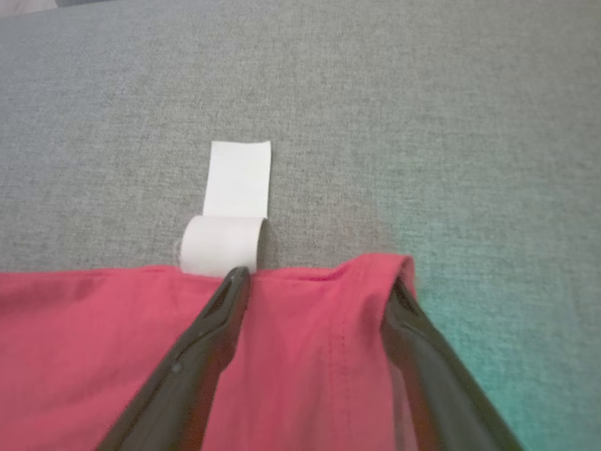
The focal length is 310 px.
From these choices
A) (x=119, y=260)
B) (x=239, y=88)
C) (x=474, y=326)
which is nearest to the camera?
(x=474, y=326)

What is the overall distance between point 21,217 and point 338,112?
143 millimetres

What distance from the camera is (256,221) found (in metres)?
0.11

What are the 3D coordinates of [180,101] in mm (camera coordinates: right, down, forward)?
(-55, -57, 147)

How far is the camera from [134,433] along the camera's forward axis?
5.2cm

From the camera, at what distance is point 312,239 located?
11.2 centimetres

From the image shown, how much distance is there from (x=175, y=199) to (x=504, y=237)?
0.12 metres

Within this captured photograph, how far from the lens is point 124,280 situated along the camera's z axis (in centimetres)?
11.5

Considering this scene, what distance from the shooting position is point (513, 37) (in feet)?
0.47

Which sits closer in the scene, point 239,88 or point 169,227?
point 169,227

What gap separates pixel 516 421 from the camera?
0.09 meters

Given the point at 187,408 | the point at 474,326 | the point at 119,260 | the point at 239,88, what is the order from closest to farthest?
the point at 187,408 → the point at 474,326 → the point at 119,260 → the point at 239,88

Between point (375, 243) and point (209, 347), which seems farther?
point (375, 243)

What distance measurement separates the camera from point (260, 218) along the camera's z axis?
115 millimetres

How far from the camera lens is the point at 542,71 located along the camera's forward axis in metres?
0.13

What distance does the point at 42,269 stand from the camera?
12.0cm

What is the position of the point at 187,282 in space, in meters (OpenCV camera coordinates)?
(-0.041, 0.021, 0.112)

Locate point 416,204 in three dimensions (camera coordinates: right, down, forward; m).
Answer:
(0.043, -0.008, 0.114)

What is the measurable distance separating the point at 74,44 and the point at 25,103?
45mm

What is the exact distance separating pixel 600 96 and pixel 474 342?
11.9 cm

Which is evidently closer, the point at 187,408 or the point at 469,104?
the point at 187,408

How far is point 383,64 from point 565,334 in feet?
0.42

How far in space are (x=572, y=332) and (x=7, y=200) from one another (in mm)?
228
